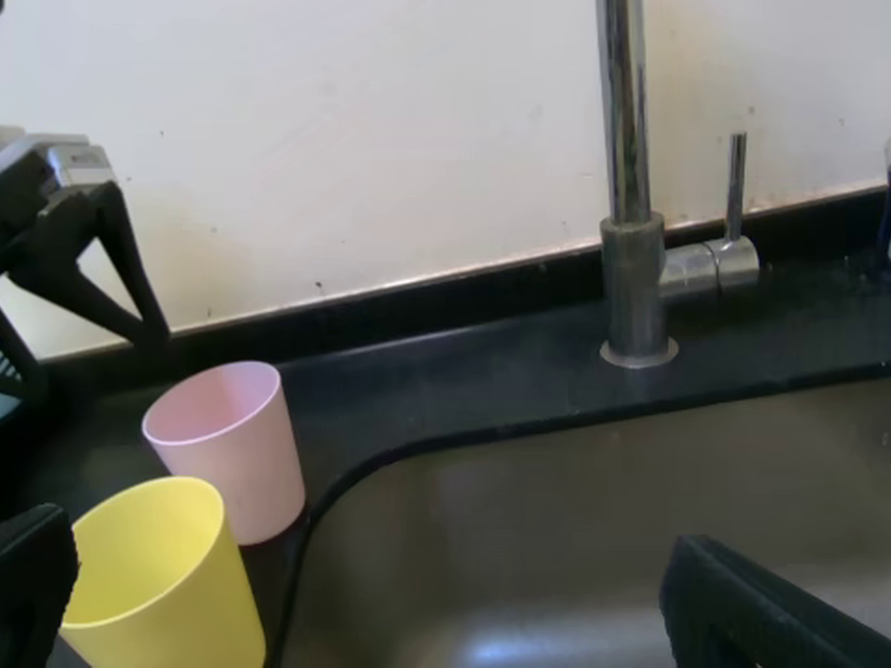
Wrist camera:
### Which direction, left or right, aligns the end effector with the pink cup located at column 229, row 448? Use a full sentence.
The lateral correction needed for the pink cup located at column 229, row 448 is to the left.

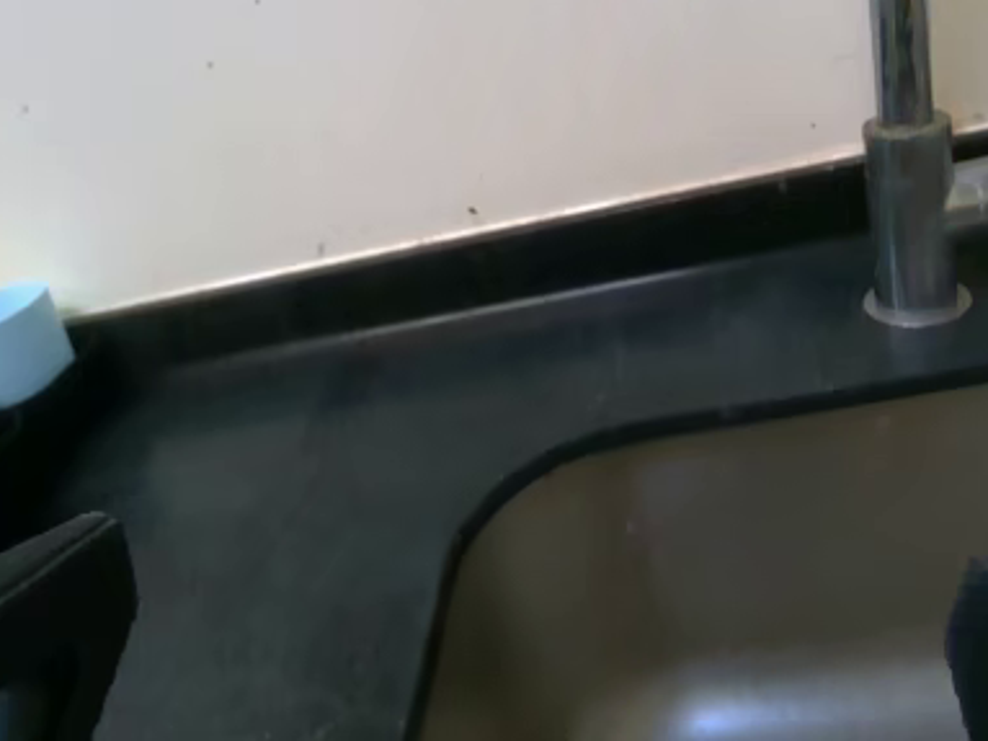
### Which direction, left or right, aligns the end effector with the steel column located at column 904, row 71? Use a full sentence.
The lateral correction needed for the steel column located at column 904, row 71 is to the right.

